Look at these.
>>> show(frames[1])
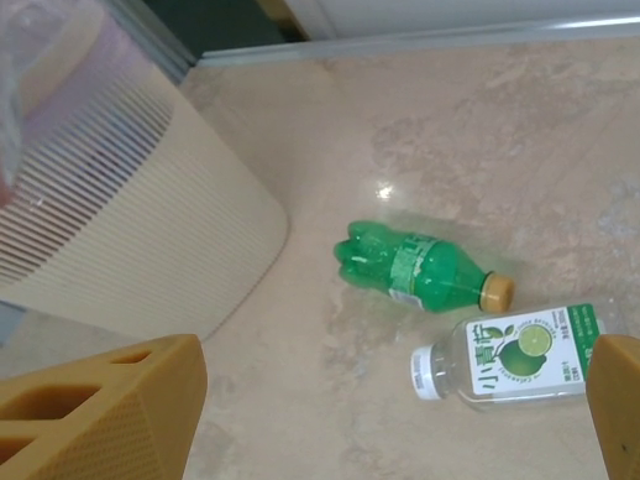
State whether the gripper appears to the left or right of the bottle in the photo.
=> left
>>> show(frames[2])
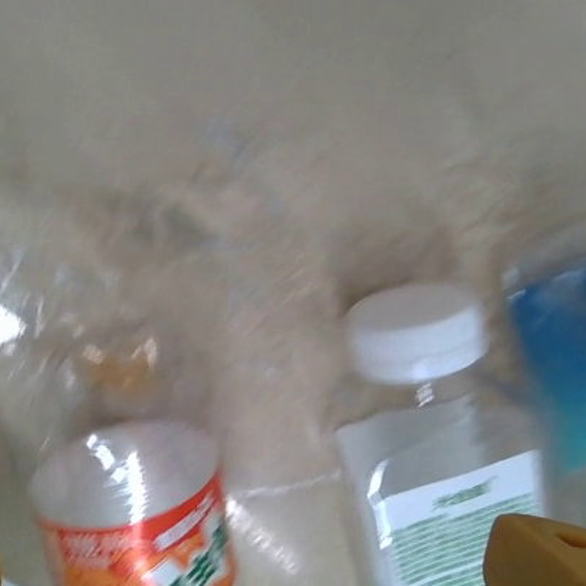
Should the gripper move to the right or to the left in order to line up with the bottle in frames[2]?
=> left
